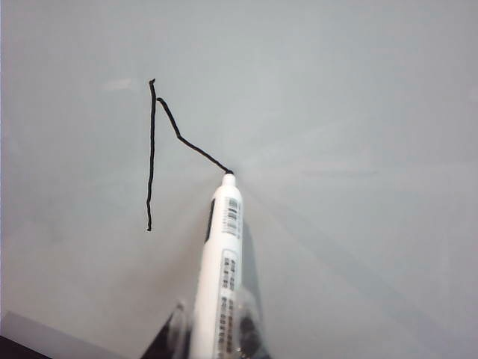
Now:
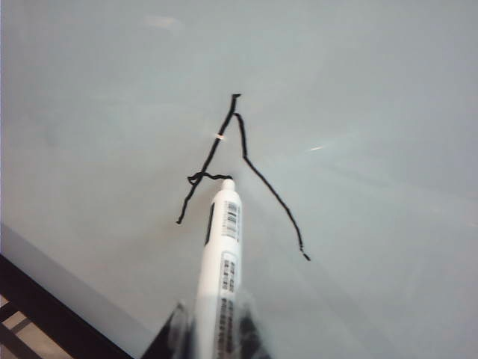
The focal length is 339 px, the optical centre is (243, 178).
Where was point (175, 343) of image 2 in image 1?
on the gripper
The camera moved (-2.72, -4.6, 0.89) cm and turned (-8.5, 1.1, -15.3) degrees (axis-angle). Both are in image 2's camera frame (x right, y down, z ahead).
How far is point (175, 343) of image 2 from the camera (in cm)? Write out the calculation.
Same point in image 1: it moves with the camera, so can't triangulate
Depth by eye ≈ 8.0 cm
